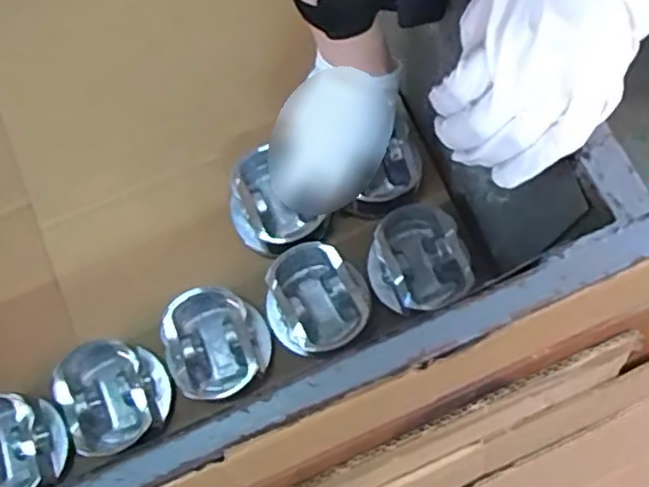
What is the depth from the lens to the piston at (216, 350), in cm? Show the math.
Edges: (216, 287), (216, 401)
Actual size parallel to the image plane ≈ 10.0 cm
Apparent size = 401 - 287 = 114 px
Focal length ≈ 670 px
Distance = focal length * actual size / apparent size = 670 * 10.0 / 114 = 58.8 cm
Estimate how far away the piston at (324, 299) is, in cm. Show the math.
Edges: (318, 241), (318, 354)
Actual size parallel to the image plane ≈ 9.9 cm
Apparent size = 354 - 241 = 113 px
Distance = focal length * actual size / apparent size = 670 * 9.9 / 113 = 58.7 cm
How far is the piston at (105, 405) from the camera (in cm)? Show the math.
Edges: (51, 393), (173, 393)
Actual size parallel to the image plane ≈ 10.5 cm
Apparent size = 173 - 51 = 122 px
Distance = focal length * actual size / apparent size = 670 * 10.5 / 122 = 57.7 cm
